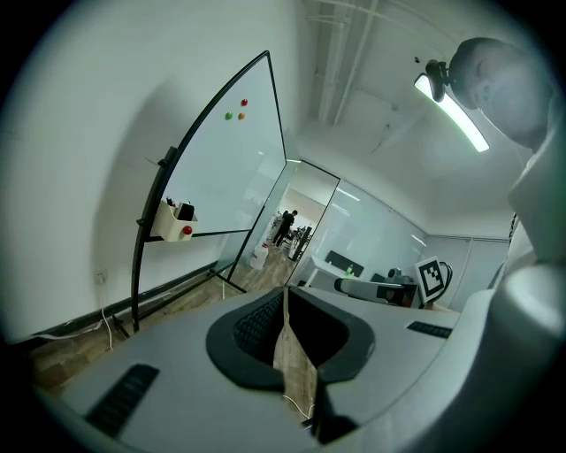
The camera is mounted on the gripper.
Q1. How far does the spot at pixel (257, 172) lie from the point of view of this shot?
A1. That's 3.1 feet.

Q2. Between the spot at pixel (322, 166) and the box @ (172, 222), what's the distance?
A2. Around 8.7 feet, point to point.

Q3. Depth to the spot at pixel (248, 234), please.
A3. 5.1 feet.

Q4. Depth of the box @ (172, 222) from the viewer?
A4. About 1.1 feet.

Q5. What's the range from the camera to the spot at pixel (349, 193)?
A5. 7.9 feet.

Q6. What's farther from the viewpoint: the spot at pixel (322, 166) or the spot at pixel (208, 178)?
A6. The spot at pixel (322, 166).

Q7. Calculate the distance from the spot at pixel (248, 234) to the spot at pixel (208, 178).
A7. Roughly 3.5 feet in a straight line.

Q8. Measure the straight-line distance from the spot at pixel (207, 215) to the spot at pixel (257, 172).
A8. The distance is about 1.7 feet.

